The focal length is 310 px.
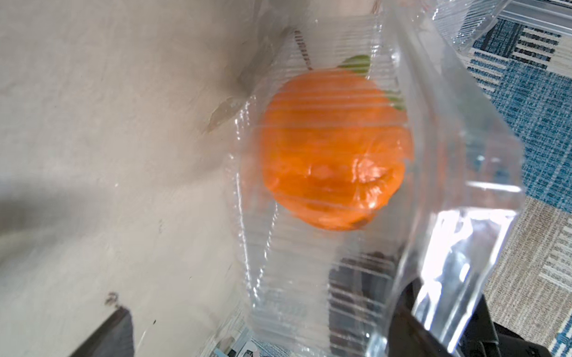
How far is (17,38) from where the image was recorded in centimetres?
5.6

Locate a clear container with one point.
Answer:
(314,289)

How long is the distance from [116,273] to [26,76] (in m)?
0.089

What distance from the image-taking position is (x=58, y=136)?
74mm

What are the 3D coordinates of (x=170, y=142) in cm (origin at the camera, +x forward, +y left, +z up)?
(12.0, 4.6, 1.4)

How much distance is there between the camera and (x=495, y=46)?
0.608 m

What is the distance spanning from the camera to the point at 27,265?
8.4 cm

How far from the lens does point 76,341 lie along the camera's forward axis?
0.124 metres

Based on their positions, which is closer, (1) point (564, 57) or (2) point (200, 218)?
(2) point (200, 218)

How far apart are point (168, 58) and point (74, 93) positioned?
33 millimetres

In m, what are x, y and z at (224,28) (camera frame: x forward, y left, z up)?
(0.117, 0.025, 0.056)

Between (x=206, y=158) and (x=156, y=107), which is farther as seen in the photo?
(x=206, y=158)

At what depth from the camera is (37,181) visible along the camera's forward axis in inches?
2.93

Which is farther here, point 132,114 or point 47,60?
point 132,114

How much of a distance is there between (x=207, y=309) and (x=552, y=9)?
72.2cm

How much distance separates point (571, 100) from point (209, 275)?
2.282 ft

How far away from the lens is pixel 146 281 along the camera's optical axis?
15.5 centimetres

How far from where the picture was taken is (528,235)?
623 millimetres

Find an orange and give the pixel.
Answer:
(333, 151)
